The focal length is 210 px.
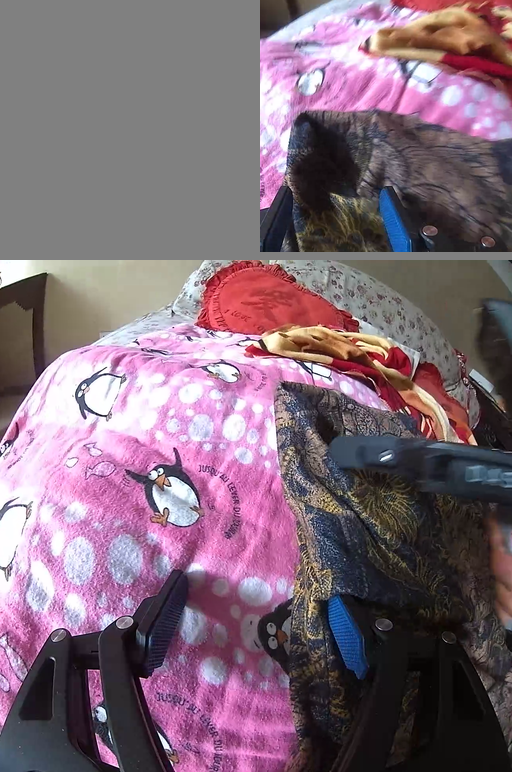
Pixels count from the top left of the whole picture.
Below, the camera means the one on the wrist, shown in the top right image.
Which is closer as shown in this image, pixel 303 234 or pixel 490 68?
pixel 303 234

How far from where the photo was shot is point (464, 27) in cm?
18.8

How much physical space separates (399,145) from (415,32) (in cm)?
12.5

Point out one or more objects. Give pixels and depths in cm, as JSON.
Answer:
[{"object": "red-and-tan cloth", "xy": [497, 46], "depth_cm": 17.0}, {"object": "garment", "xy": [338, 236], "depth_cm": 11.7}]

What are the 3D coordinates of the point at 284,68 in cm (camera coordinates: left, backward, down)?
(11.9, -21.9, -7.2)

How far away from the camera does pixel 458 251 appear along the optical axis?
0.07 meters

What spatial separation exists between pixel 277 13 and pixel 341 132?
1.83 meters

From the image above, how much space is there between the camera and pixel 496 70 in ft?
0.57

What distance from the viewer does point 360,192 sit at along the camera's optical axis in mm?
133

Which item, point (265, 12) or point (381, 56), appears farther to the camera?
point (265, 12)

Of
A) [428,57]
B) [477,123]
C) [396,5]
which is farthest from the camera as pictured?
[396,5]

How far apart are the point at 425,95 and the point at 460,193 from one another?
0.307 ft

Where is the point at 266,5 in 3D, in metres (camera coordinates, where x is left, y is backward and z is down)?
(0.981, -1.376, -1.122)

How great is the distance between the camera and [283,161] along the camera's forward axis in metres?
0.17

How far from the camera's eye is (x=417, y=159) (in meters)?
0.13

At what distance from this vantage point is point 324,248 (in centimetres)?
11.2

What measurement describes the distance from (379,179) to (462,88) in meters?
0.12

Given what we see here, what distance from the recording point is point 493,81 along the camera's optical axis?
0.18 meters
